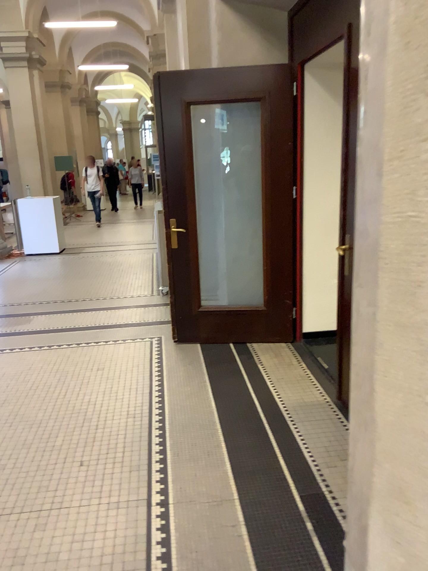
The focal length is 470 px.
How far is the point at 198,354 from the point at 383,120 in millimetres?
3053

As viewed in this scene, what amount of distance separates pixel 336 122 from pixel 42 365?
9.72 ft

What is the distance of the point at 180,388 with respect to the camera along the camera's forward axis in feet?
10.8

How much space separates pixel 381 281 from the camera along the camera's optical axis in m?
0.80

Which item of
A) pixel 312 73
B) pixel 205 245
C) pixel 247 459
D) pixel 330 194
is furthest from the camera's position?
pixel 205 245

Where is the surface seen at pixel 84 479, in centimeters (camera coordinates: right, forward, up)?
(-65, 236, -98)

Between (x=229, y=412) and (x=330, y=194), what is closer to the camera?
(x=229, y=412)

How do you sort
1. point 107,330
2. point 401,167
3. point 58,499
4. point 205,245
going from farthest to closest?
point 107,330 > point 205,245 > point 58,499 > point 401,167

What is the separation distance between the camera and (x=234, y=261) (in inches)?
162

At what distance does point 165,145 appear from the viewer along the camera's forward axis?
12.0 feet

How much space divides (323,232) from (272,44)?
58.4 inches

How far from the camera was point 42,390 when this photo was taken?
3.32 meters

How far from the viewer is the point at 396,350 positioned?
76 centimetres

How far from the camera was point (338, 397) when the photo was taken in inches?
109

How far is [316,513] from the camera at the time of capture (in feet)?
6.82

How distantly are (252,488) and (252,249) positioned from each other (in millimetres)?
2206

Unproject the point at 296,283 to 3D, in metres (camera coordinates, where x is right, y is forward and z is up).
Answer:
(0.67, 3.90, 0.00)

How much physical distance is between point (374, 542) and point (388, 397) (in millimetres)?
334

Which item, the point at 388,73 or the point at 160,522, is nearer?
the point at 388,73

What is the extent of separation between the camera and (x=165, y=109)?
3.59 m

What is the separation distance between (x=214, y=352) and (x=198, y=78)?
2135 millimetres

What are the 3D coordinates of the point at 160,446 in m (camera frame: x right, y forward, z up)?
(-0.30, 2.61, -0.90)

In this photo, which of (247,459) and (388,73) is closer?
(388,73)
